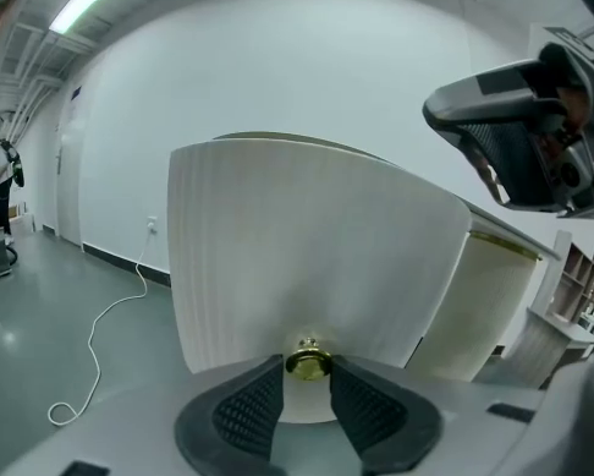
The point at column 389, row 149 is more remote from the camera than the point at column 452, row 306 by 26.3 cm.
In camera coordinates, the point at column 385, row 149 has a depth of 80.3 cm.
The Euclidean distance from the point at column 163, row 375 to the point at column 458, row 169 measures 171.1 cm.
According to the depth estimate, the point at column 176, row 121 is 96.9 cm from the camera.
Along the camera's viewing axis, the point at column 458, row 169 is 74.0 cm out.
